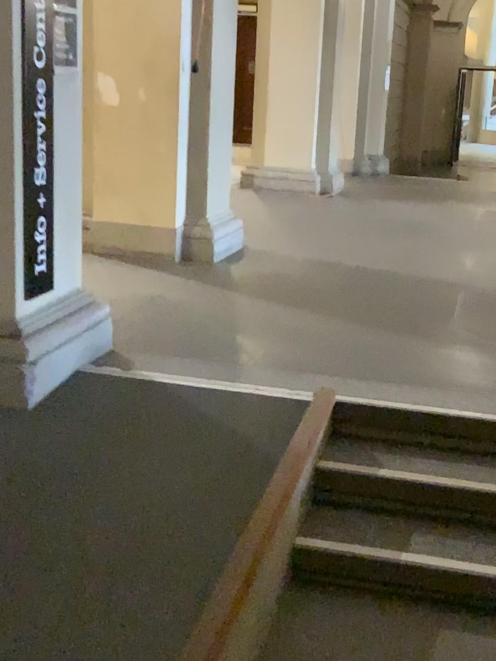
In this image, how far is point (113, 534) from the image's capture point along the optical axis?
265cm

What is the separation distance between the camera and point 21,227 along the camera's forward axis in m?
3.47

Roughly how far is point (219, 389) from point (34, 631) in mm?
1492

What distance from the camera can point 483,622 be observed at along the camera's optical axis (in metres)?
2.84

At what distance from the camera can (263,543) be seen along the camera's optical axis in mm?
2668

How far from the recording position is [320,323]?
4.53 metres

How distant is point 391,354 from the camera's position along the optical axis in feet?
13.6

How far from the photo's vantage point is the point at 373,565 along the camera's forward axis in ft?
9.87

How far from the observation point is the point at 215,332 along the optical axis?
4.34 m

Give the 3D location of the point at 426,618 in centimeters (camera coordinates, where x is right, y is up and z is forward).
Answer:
(54, -87, 285)

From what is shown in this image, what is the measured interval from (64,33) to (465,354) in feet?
7.13

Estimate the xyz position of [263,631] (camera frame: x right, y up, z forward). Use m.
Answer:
(0.05, -0.86, 2.72)

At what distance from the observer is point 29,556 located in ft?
8.36

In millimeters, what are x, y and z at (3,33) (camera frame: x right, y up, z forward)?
(-840, 1024, 3241)
